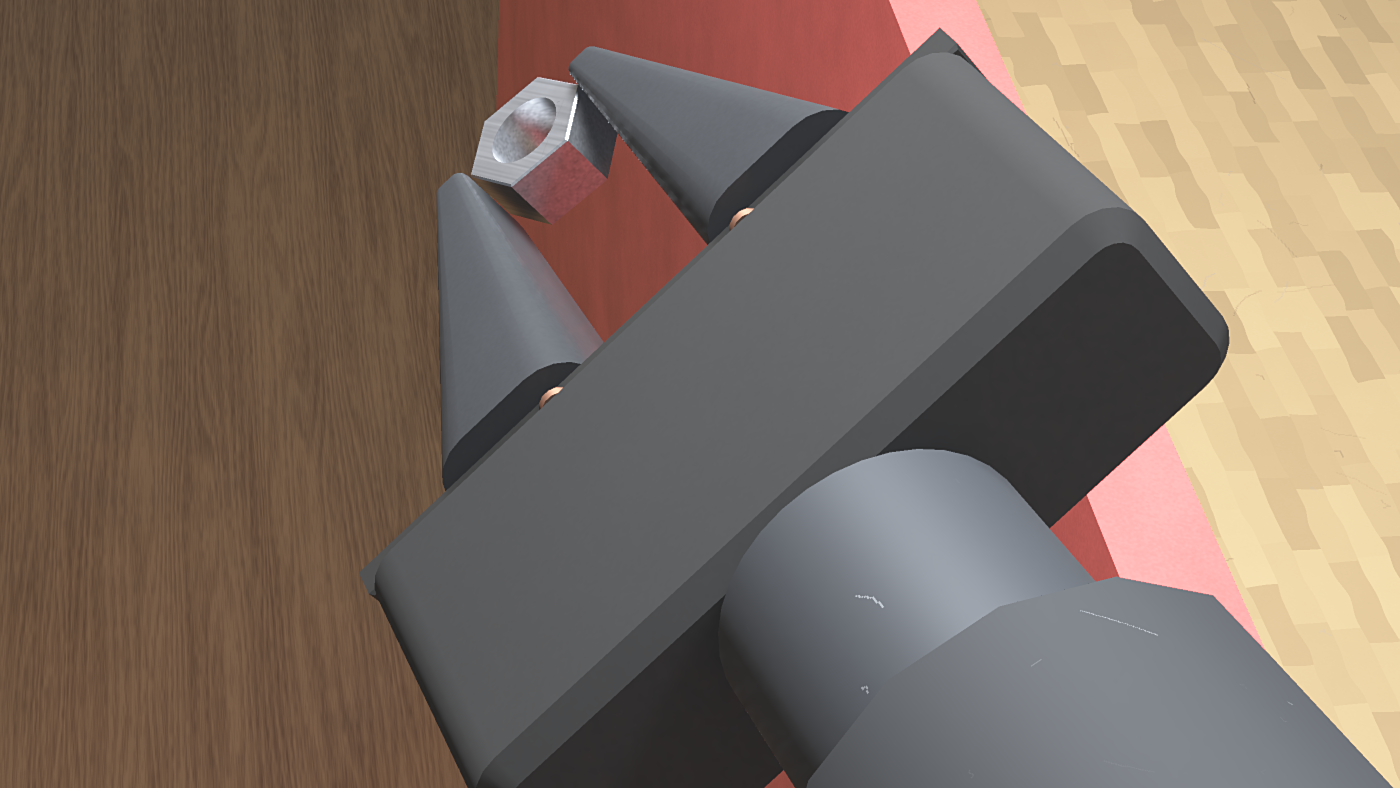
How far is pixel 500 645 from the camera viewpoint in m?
0.30

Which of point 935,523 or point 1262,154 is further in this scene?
point 1262,154

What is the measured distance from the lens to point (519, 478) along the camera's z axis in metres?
0.32

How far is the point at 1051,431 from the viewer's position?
0.30m

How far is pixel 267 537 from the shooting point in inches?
68.95

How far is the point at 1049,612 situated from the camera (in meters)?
0.25

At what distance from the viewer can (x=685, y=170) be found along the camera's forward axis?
13.43 inches

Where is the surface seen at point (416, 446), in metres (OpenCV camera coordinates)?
(-0.204, 0.038, 1.832)

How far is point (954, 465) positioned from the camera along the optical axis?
28.6cm

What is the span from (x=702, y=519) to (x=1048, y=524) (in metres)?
0.04

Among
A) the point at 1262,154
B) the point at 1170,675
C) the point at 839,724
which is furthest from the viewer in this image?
the point at 1262,154

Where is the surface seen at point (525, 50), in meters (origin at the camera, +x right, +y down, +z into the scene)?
(-0.089, -0.175, 1.298)

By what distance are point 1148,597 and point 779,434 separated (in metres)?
0.06

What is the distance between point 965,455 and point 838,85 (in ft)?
1.13

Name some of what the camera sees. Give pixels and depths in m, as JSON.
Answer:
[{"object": "nut", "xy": [544, 151], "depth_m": 0.381}]

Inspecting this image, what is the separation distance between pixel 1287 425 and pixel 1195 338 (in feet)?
1.75

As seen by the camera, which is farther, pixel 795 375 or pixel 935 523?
pixel 795 375

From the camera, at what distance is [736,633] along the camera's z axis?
0.933ft
